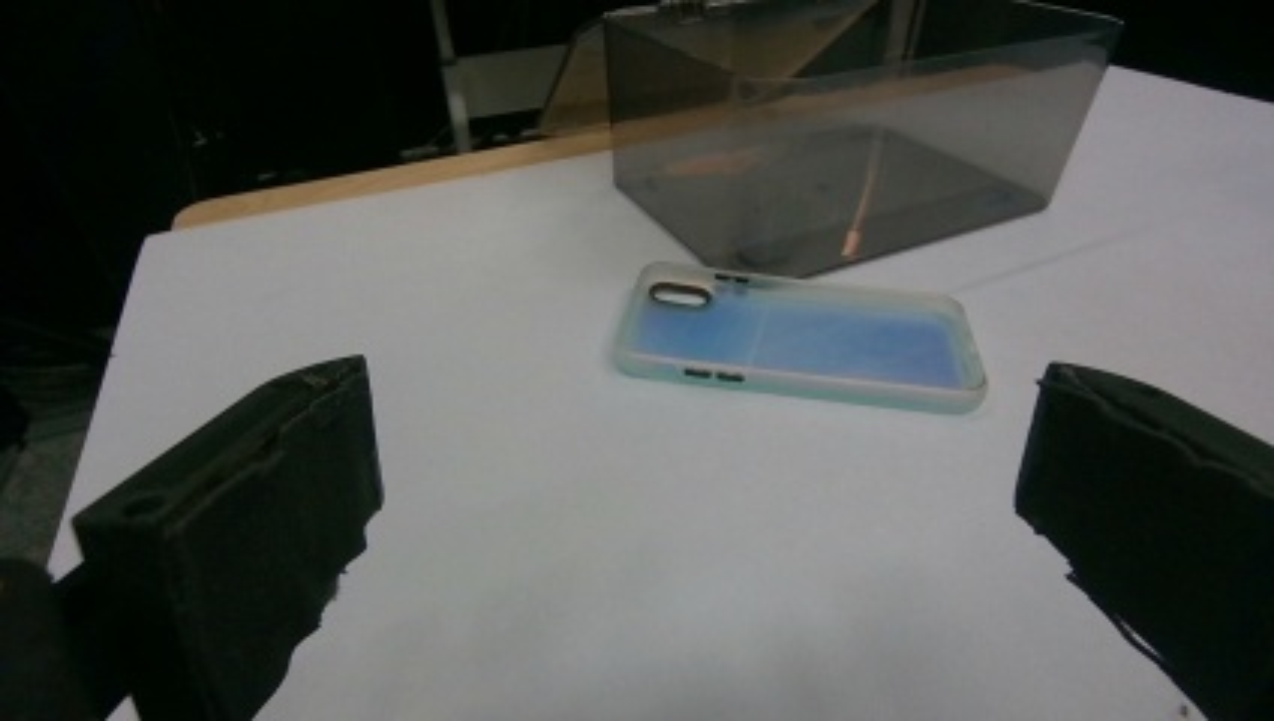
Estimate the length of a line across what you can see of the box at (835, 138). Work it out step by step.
True size ≈ 25.4 cm
Edge pixels: (614, 138), (1074, 138)
Size in the image = 1074 − 614 = 460 px
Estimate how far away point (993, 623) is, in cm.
18.3
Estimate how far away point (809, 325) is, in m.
0.291
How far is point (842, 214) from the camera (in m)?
0.310
